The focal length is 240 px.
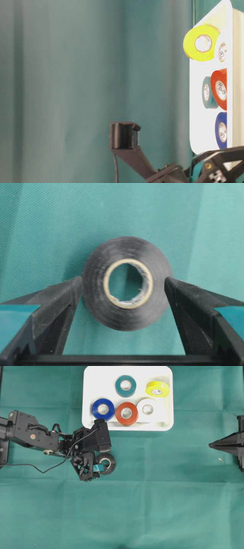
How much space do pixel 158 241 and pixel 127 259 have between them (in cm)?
3.8

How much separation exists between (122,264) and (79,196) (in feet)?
0.209

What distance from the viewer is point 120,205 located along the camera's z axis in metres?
0.197

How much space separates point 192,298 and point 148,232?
0.098 metres

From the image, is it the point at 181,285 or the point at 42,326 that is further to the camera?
the point at 181,285

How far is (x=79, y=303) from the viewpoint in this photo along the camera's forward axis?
0.633 ft

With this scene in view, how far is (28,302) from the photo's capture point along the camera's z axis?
11.2 cm

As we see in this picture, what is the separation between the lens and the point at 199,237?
0.689 feet

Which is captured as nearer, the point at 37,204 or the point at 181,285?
the point at 181,285

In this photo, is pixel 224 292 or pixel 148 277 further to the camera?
pixel 224 292

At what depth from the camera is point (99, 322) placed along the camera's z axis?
0.642 feet

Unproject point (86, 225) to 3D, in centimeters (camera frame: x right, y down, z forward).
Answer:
(-2.5, -3.8, 19.3)

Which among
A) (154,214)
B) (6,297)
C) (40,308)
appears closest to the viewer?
(40,308)

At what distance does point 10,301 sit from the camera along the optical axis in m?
0.112

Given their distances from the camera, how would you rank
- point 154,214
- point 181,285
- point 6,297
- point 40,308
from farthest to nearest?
1. point 154,214
2. point 6,297
3. point 181,285
4. point 40,308

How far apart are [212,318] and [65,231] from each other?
0.134 metres

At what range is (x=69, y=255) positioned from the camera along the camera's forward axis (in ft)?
0.625

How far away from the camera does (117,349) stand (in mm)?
199

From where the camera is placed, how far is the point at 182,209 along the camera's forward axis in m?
0.207

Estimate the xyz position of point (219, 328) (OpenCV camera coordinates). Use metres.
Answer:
(0.037, 0.020, 0.088)

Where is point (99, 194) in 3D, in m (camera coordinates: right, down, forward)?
(-0.015, -0.063, 0.194)

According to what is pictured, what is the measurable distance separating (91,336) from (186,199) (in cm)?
13.9
